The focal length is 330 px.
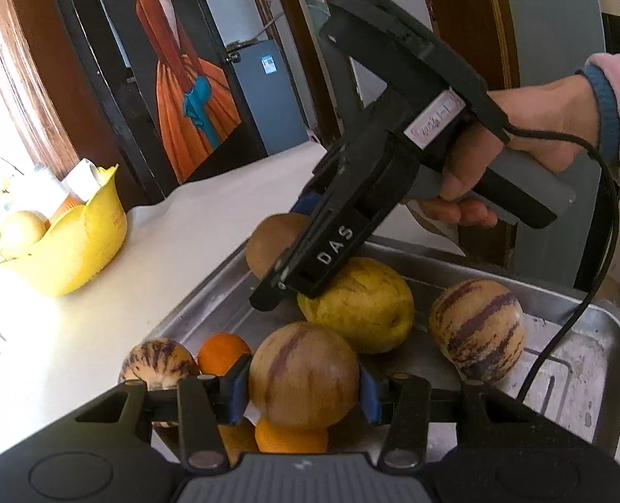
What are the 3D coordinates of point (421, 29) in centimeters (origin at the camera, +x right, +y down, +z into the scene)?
(4.3, -8.8, 10.4)

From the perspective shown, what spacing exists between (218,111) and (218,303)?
3.261 ft

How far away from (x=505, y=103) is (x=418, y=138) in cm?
6.1

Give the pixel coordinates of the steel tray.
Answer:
(587, 366)

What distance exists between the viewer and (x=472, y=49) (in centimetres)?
60.7

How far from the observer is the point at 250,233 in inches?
13.06

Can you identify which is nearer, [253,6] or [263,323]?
[263,323]

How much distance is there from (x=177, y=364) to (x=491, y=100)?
0.649ft

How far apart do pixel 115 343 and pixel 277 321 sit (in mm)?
158

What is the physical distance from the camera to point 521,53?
0.488 meters

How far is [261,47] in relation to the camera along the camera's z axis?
5.010 ft

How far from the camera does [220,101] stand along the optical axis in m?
1.080

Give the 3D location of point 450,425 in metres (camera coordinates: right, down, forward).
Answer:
(0.067, 0.080, 0.131)

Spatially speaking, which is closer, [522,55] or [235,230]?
[235,230]

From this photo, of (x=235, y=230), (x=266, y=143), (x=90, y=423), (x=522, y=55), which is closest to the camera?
(x=90, y=423)

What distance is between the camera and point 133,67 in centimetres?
63.4

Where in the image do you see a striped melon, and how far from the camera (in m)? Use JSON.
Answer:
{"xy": [302, 374], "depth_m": 0.113}

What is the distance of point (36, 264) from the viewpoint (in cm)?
28.0

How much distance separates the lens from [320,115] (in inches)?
87.29
